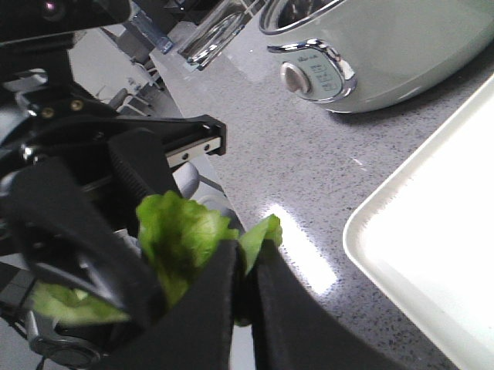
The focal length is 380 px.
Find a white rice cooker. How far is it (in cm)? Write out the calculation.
Location: (350, 55)
Endpoints: (275, 56), (475, 56)
Size in the image = 475 - 275 = 200 px
True size ≈ 18.1 cm
Depth = focal length * true size / size in the image = 380 * 18.1 / 200 = 34.4 cm
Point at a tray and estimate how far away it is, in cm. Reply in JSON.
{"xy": [419, 237], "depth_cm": 28.0}
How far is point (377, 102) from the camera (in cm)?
37.7
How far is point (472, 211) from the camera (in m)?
0.268
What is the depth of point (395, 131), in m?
0.381
